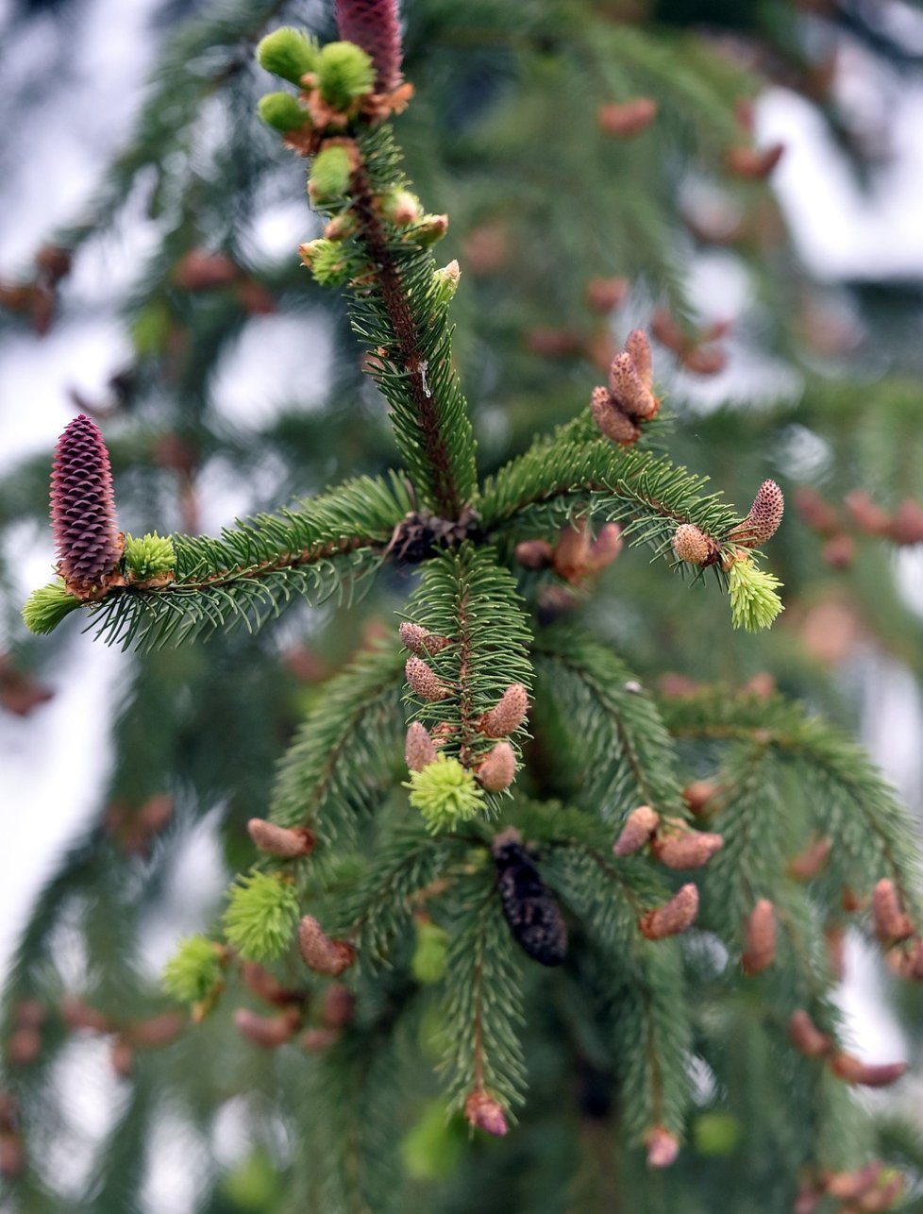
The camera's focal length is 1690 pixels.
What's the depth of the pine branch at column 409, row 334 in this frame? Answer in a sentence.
In camera coordinates, the pine branch at column 409, row 334 has a depth of 44.1 cm.

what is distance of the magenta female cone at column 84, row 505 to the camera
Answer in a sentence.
The magenta female cone at column 84, row 505 appears at a camera distance of 41.3 cm.

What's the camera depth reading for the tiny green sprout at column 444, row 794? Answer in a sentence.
From the viewpoint of this photo, the tiny green sprout at column 444, row 794 is 40.2 cm away.

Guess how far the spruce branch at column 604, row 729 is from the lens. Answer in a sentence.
Measured from the camera, the spruce branch at column 604, row 729 is 50.9 cm away.

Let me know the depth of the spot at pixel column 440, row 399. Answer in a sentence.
The camera sees the spot at pixel column 440, row 399 at a depth of 46.3 cm.

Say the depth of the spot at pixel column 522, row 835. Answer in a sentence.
From the viewpoint of this photo, the spot at pixel column 522, row 835 is 51.1 cm away.

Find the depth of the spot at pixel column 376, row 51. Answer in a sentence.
The distance between the lens and the spot at pixel column 376, row 51 is 39.9 cm.

